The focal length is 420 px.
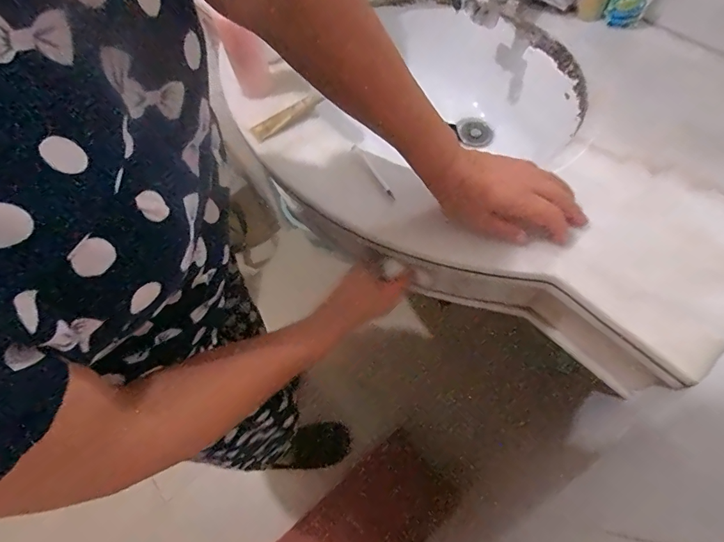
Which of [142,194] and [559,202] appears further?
[559,202]

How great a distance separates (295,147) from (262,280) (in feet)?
2.87

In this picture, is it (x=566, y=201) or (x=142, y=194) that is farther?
(x=566, y=201)

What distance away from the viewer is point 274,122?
1.786 feet

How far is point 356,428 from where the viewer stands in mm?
902

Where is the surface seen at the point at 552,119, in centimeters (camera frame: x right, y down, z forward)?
(30.4, -24.2, 66.2)

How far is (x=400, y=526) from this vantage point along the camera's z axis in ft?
2.80

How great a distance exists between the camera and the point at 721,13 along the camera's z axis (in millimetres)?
546

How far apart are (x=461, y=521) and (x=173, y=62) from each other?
0.87 m

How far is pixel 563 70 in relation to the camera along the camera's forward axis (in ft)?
1.97

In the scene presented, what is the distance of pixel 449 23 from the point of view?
72.8 cm

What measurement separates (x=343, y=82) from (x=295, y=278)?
40.99 inches

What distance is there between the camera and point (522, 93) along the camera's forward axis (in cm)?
68.8

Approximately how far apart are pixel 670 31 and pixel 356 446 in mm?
900

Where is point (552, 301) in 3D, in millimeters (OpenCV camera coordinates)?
(230, 37, 500)

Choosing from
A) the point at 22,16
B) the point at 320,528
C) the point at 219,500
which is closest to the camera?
the point at 22,16

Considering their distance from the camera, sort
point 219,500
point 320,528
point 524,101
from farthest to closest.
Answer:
point 219,500 > point 320,528 > point 524,101

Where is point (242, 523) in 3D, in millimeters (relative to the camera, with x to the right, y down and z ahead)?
(-323, 685, 1126)

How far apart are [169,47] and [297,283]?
111.2 cm

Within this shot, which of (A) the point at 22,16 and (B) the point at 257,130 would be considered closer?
(A) the point at 22,16

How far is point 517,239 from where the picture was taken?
0.41 m

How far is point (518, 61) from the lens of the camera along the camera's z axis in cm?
67.0

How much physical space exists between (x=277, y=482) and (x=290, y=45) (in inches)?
38.20
